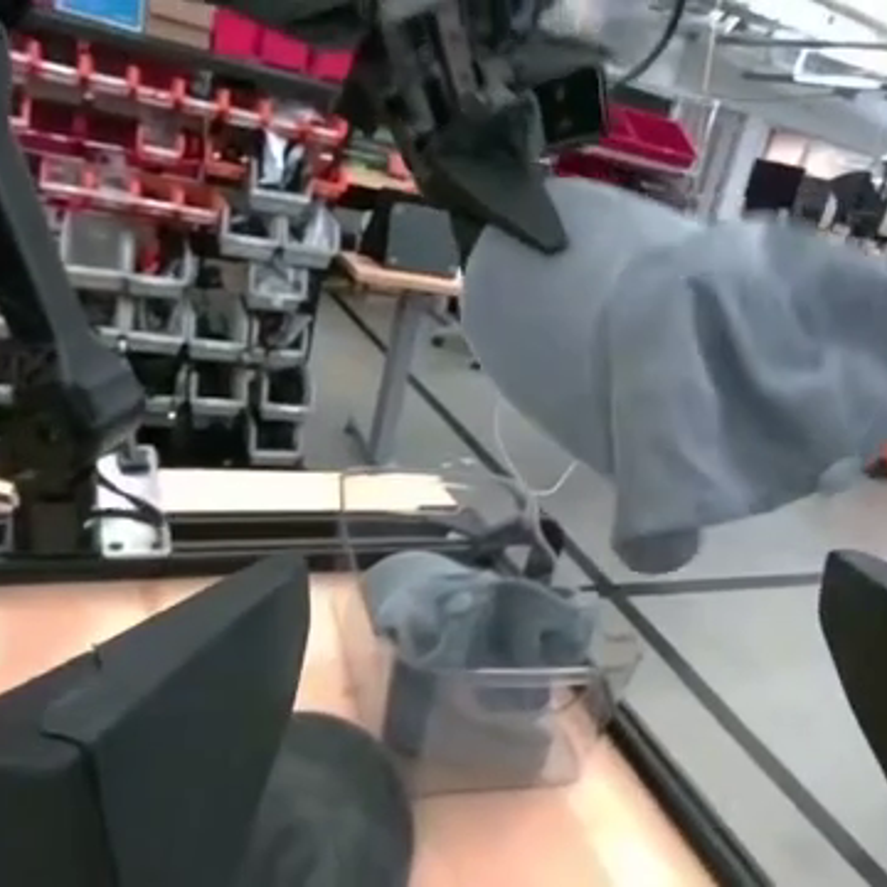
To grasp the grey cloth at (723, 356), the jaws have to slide right.
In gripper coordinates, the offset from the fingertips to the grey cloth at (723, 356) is 8.6 cm to the right, 2.2 cm down and 21.5 cm forward.
